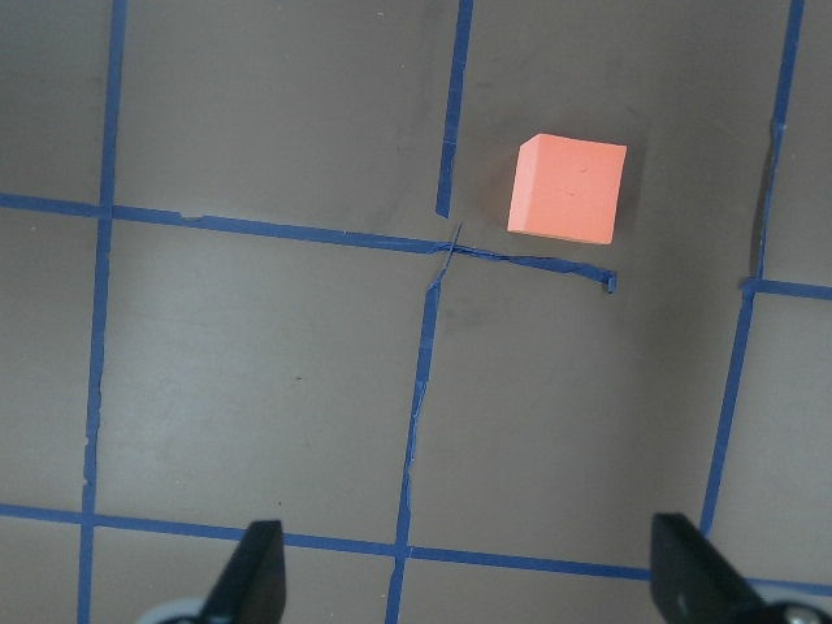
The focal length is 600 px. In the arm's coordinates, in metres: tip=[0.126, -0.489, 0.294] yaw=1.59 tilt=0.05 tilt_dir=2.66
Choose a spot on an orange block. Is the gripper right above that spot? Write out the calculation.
Orange block: pixel (567, 178)
Where the gripper would land: (427, 367)
Offset right in the image ≈ 0.090 m
Offset up in the image ≈ 0.130 m
Image right, in the arm's axes = (cos(yaw), sin(yaw)) = (cos(1.59), sin(1.59)) = (-0.019, 1.000)
Image up, in the arm's axes = (-sin(yaw), cos(yaw)) = (-1.000, -0.019)
Move = offset right * image right + offset up * image up = 0.090 * (-0.019, 1.000) + 0.130 * (-1.000, -0.019) = (-0.132, 0.088) m
Target = tip + move = (0.126, -0.489) + (-0.132, 0.088) = (-0.006, -0.401) m
Distance to move = sqrt((-0.132)^2 + 0.088^2) = 0.159 m
Lined up (within 0.02 m)? 0.159 >= 0.02, so no
